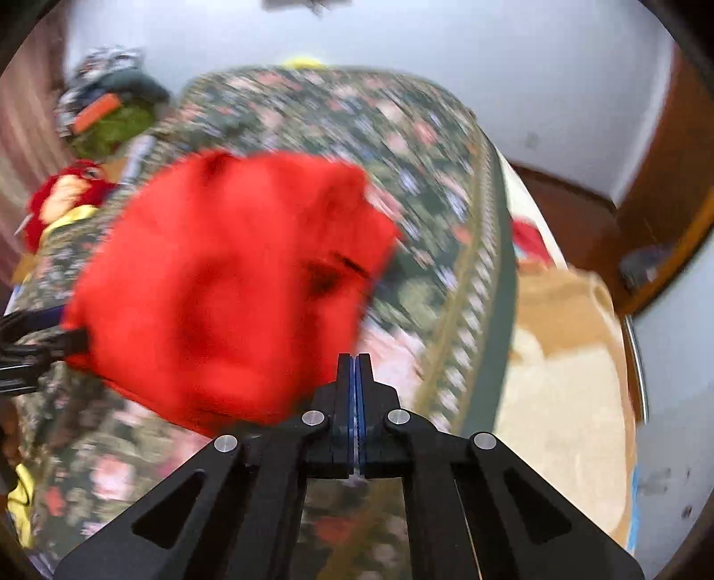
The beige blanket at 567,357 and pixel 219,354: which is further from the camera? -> That would be the beige blanket at 567,357.
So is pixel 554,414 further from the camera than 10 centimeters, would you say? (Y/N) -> Y
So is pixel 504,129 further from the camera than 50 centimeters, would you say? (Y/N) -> Y
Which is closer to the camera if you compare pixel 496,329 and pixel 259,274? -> It looks like pixel 259,274 is nearer.
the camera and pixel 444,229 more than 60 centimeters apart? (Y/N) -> N
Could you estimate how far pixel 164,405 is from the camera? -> Estimated at 10.8 centimeters.
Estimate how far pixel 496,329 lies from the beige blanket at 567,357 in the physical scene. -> My estimate is 7.2 centimeters.
